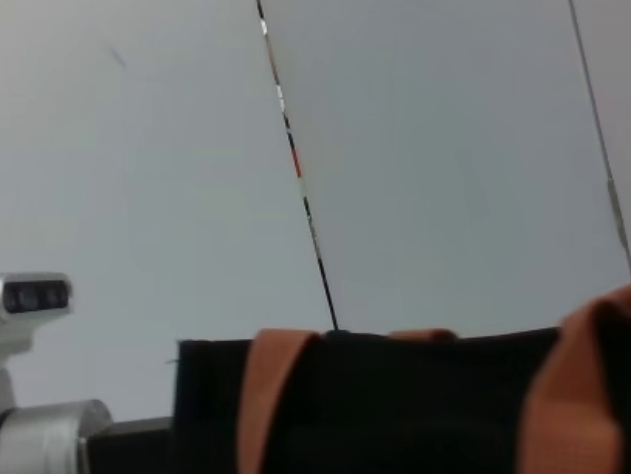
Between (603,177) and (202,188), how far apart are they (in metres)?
0.428

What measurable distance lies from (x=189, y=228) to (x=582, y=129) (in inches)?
16.64

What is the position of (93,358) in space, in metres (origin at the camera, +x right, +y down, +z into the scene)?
(-0.211, 0.116, 0.895)

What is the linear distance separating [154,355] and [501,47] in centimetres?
44.7

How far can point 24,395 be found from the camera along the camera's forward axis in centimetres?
86.5

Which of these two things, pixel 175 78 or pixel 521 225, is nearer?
pixel 521 225

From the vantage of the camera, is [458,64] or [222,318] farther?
[222,318]

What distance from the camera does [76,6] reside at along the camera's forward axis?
905 millimetres

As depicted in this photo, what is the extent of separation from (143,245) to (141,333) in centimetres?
8.6

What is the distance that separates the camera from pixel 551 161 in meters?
0.693

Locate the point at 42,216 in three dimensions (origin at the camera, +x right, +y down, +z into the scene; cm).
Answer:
(-25.5, -2.0, 87.8)

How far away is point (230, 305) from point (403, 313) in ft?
0.612

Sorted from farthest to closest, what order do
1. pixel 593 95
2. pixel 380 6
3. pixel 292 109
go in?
pixel 292 109, pixel 380 6, pixel 593 95

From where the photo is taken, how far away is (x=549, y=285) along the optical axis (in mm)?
717

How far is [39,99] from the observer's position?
88.4 centimetres

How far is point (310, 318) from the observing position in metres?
0.990

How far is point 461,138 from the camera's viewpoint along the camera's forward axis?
0.764 m

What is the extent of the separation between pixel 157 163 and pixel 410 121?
267 millimetres

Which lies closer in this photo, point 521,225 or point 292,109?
point 521,225

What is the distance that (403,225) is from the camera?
84.7cm

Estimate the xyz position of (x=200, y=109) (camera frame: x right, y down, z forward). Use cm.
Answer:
(-11.7, -13.0, 95.2)

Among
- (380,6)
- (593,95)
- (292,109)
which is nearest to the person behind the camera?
(593,95)

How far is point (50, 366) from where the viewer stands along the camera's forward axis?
2.876 ft
